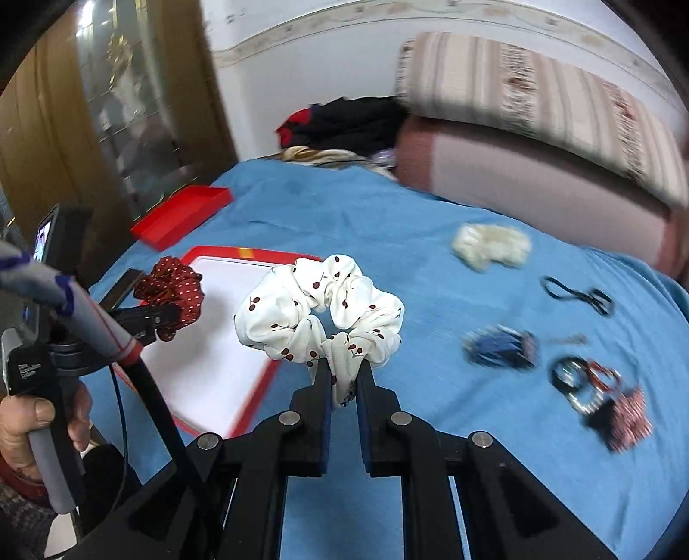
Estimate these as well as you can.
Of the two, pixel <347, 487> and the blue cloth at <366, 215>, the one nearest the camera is pixel <347, 487>.
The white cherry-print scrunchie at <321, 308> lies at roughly 15.1 cm from the camera.
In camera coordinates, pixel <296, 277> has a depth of 15.5 cm.
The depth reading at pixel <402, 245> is 39.9 cm.
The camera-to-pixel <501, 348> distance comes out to 22.7 cm.
